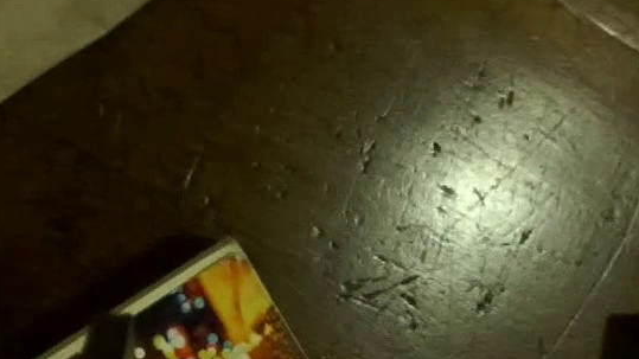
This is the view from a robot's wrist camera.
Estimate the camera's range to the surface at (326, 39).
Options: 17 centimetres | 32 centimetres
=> 32 centimetres
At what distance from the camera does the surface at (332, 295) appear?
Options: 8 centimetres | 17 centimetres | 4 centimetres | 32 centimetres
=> 32 centimetres
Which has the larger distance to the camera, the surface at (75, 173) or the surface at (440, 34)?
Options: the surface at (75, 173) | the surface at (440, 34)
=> the surface at (440, 34)
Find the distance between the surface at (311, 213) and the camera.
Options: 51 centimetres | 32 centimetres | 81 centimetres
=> 32 centimetres
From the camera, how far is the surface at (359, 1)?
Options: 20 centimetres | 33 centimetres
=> 33 centimetres
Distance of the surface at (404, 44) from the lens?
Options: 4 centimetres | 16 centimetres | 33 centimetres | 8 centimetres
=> 33 centimetres
